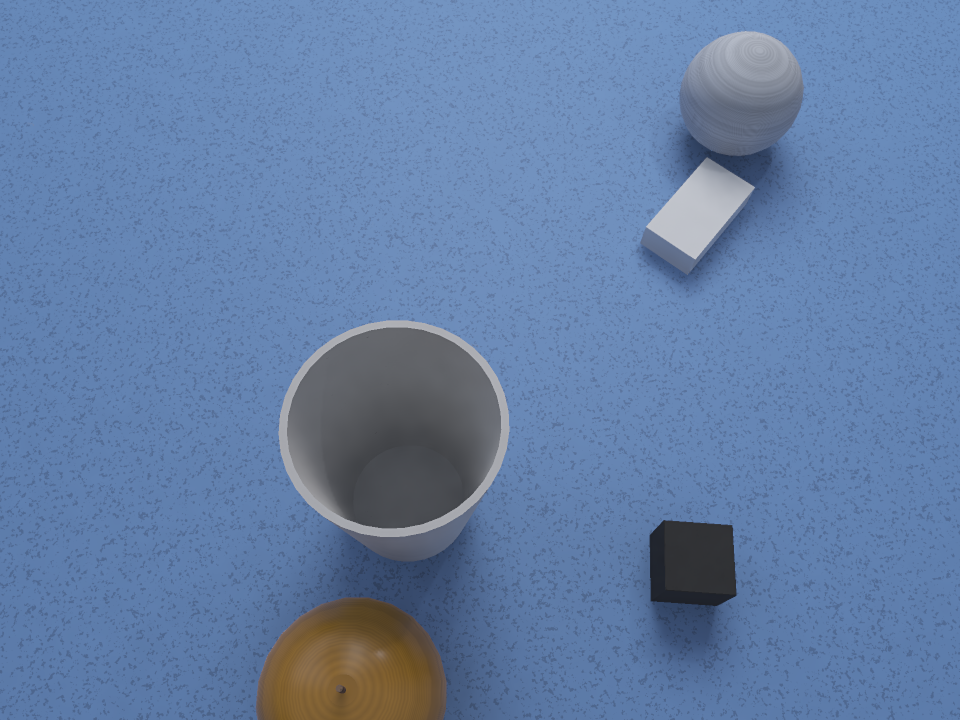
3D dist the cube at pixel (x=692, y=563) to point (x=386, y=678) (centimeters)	14.3
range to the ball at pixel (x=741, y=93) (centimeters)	44.6
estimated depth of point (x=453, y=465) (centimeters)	41.3
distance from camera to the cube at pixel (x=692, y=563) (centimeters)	37.1
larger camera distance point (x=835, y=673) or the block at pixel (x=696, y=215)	block at pixel (x=696, y=215)
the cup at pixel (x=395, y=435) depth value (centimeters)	40.7
